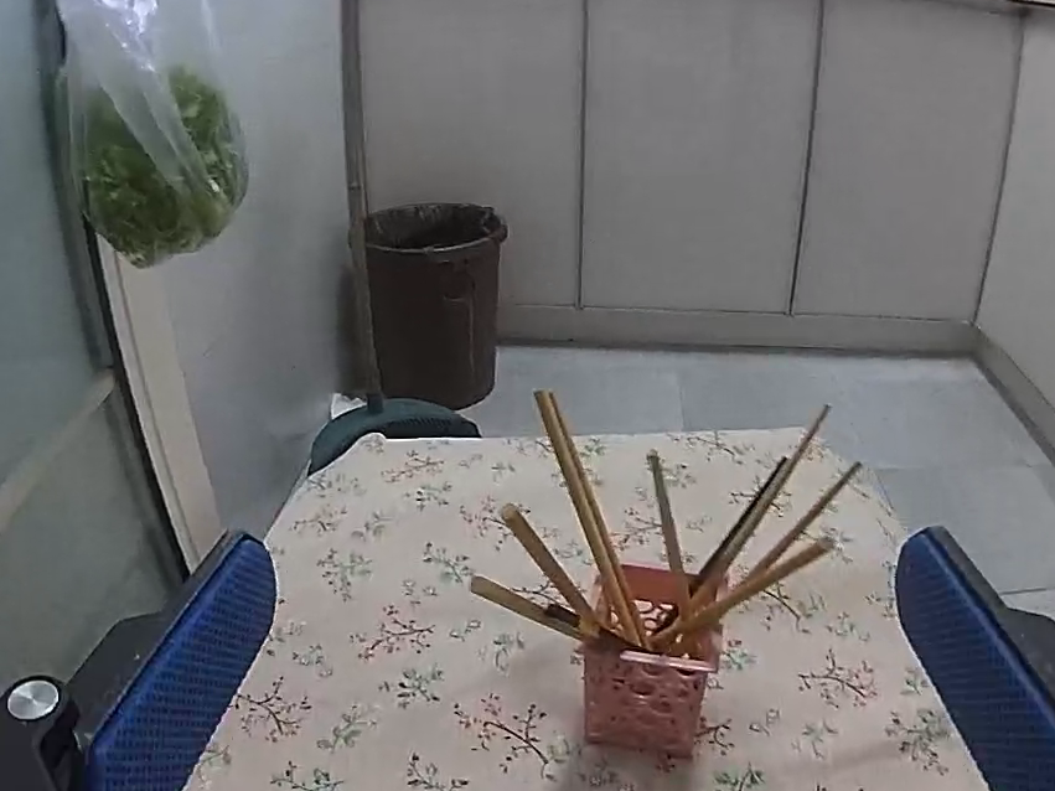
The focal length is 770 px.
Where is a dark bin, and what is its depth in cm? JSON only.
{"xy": [435, 257], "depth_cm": 113.8}
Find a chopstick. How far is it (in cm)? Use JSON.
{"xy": [579, 603], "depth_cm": 35.2}
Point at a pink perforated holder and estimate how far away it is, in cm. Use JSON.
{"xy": [641, 698], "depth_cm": 40.1}
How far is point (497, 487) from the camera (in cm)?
65.5
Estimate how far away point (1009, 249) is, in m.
1.30
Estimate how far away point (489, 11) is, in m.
1.23
